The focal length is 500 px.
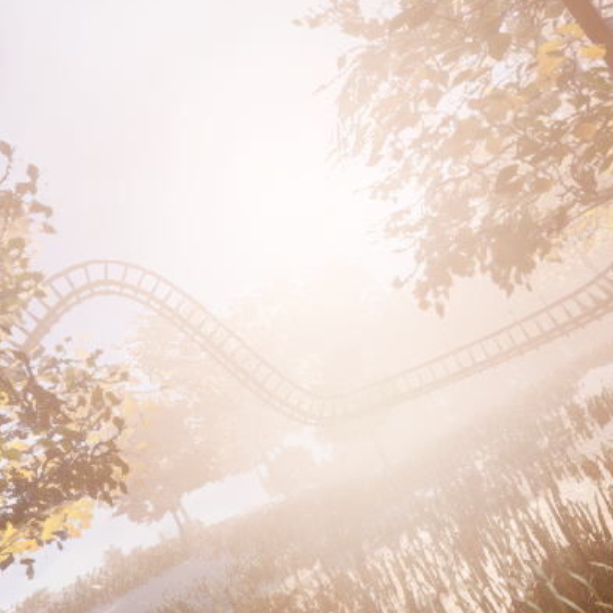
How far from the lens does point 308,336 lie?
7717 centimetres

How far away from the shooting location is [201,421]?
57731mm

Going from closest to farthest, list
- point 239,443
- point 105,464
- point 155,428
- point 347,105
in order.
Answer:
point 105,464 < point 347,105 < point 155,428 < point 239,443

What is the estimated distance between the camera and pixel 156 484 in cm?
4123

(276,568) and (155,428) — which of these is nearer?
(276,568)

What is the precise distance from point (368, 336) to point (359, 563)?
54.0 meters

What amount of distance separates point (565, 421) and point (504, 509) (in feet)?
40.1

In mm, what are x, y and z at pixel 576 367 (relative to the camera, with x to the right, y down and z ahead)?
(24310, 5574, 43047)

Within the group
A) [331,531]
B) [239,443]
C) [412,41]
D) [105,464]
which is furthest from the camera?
[239,443]

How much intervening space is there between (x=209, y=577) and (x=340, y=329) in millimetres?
48143

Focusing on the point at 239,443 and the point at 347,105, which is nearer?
the point at 347,105

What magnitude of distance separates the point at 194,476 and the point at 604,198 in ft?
128

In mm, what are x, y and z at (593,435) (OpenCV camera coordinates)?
(10960, 4971, 18092)

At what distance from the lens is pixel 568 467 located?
49.0 feet

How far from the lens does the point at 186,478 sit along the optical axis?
140ft

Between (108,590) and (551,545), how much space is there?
125ft

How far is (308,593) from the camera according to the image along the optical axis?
671 inches

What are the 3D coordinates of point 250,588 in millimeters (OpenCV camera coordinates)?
(-2167, 11287, 19497)

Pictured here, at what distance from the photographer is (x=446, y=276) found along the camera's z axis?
1523 centimetres

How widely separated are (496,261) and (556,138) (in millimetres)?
3405

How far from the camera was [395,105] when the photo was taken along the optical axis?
12.7 metres

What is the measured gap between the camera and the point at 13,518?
11.7 m

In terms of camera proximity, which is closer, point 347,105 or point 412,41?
point 412,41
